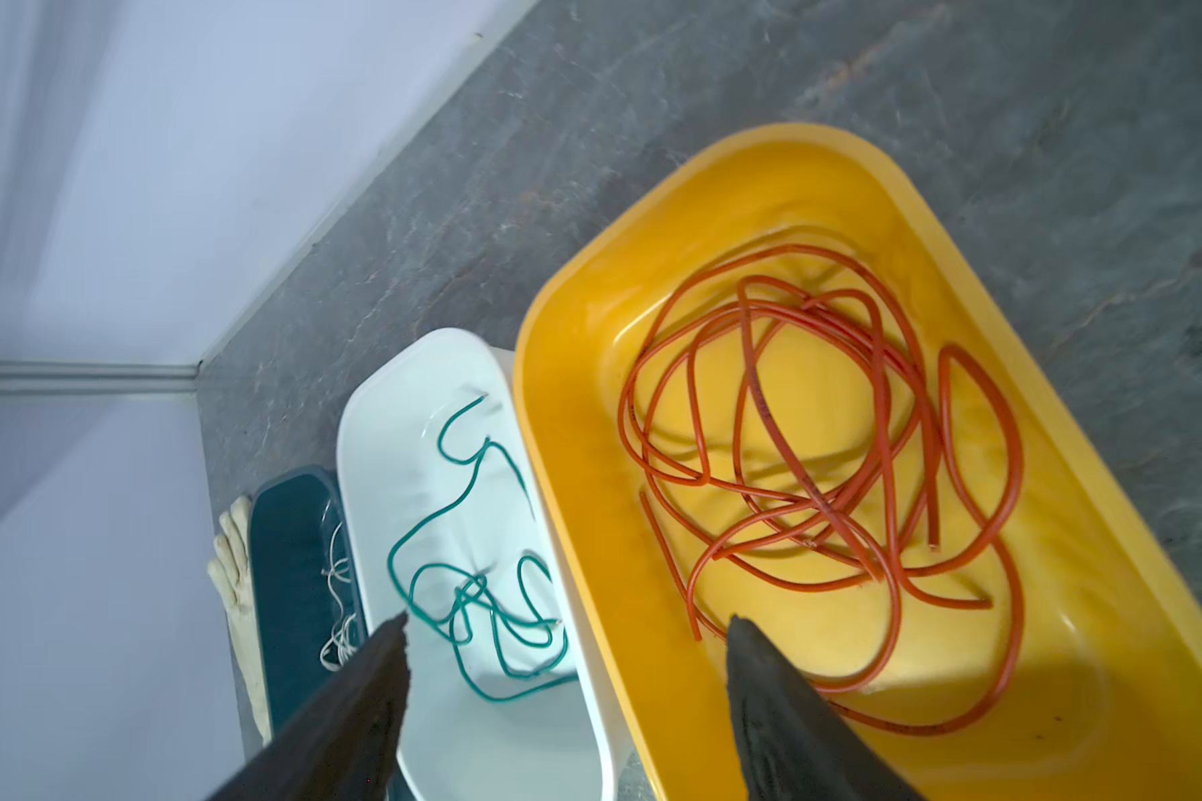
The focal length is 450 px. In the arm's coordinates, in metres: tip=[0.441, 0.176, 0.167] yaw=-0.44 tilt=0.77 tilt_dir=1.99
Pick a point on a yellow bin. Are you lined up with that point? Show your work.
Yellow bin: at (1088, 732)
Spot straight below the gripper: (742, 501)
Error right in the picture: about 0.109 m
Error up in the picture: about -0.056 m
Picture right, in the arm's axes = (cos(yaw), sin(yaw)) = (cos(-0.44), sin(-0.44)) = (0.905, -0.426)
Picture up, in the arm's axes = (-sin(yaw), cos(yaw)) = (0.426, 0.905)
Move = error right * picture right + error up * picture up = 0.109 * (0.905, -0.426) + (-0.056) * (0.426, 0.905) = (0.075, -0.097) m
New position = tip + move = (0.441, 0.176) + (0.075, -0.097) = (0.516, 0.079) m
Length of the move = sqrt(0.075^2 + (-0.097)^2) = 0.123 m
Lined up (within 0.02 m)? 0.123 >= 0.02, so no
